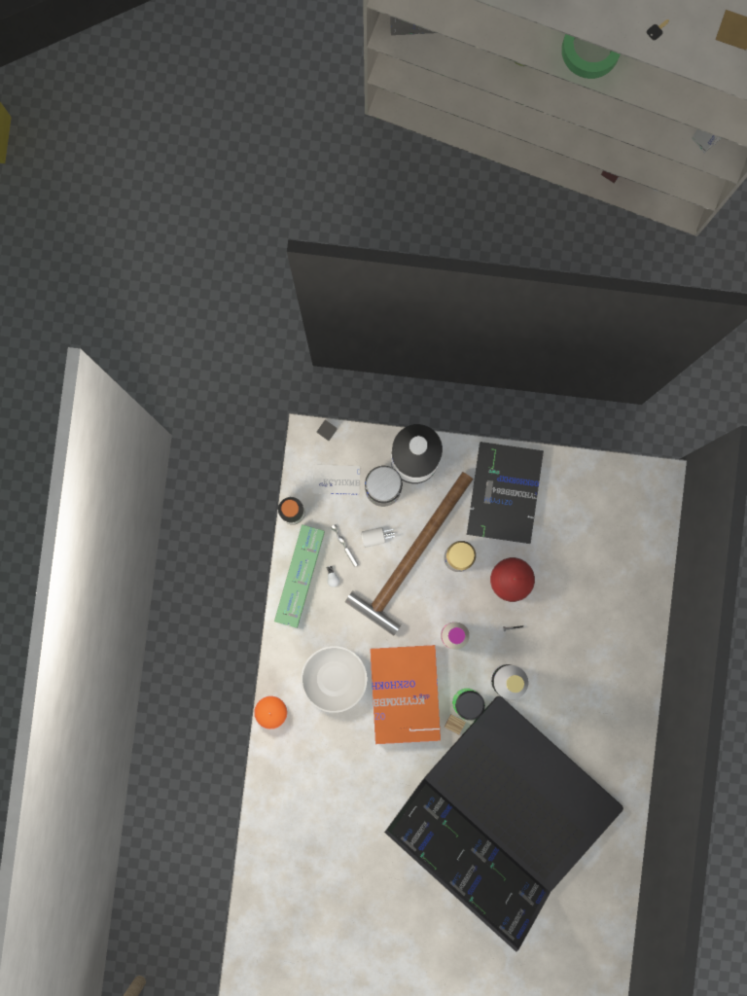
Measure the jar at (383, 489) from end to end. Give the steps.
Physical size ≈ 7.2 cm
Opposite edges: (383, 466), (383, 506)
Size in pixels = 506 − 466 = 40 px
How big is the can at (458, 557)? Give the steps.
Physical size ≈ 5.7 cm
Opposite edges: (448, 568), (471, 545)
Size in pixels = √((471 − 448)² + (568 − 545)²) = 33 px
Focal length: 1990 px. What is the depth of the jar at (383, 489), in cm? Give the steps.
Distance from the camera = focal length × physical size ÷ size in pixels = 1990 × 7.2 ÷ 40 = 358.2 cm
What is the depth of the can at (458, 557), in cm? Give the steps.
Distance from the camera = focal length × physical size ÷ size in pixels = 1990 × 5.7 ÷ 33 = 343.7 cm
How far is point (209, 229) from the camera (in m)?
4.656
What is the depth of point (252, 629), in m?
4.597
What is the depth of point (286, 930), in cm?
363.3
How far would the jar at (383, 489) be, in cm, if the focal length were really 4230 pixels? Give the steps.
Distance from the camera = focal length × physical size ÷ size in pixels = 4230 × 7.2 ÷ 40 = 761.4 cm
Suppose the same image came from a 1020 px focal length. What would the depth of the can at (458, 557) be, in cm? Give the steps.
Distance from the camera = focal length × physical size ÷ size in pixels = 1020 × 5.7 ÷ 33 = 176.2 cm
